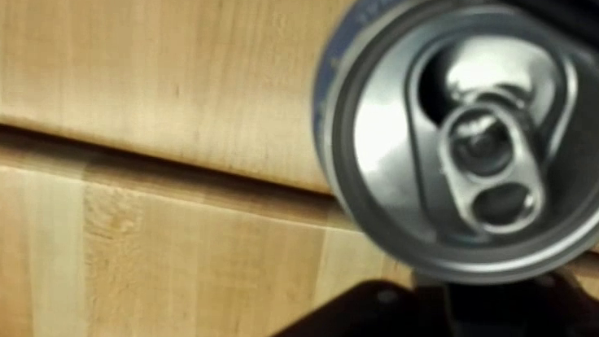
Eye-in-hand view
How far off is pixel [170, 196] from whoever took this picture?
261 millimeters

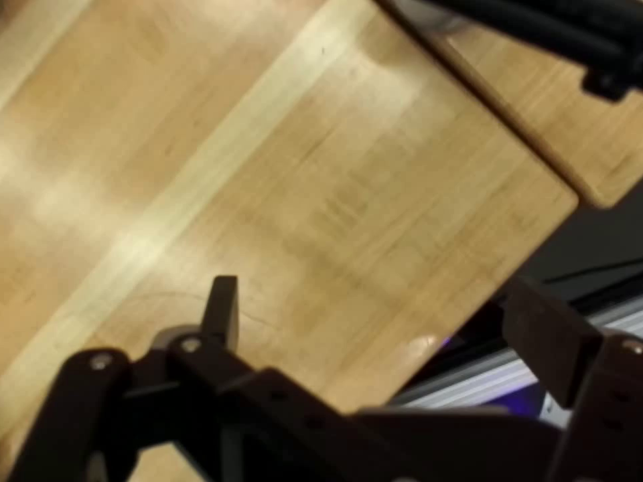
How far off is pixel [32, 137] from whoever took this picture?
290 millimeters

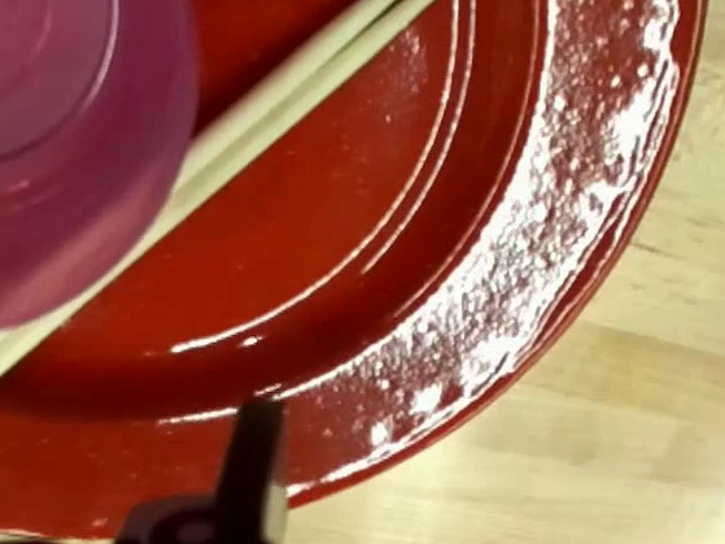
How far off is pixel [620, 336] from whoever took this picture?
280 millimeters

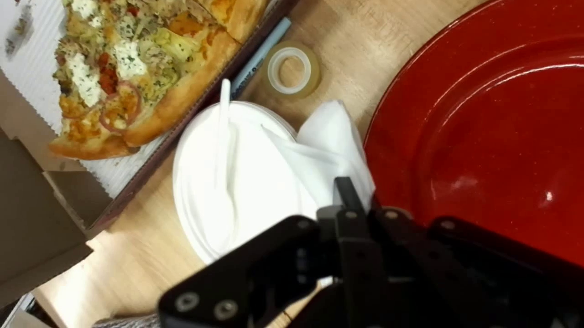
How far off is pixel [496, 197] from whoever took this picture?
242 millimeters

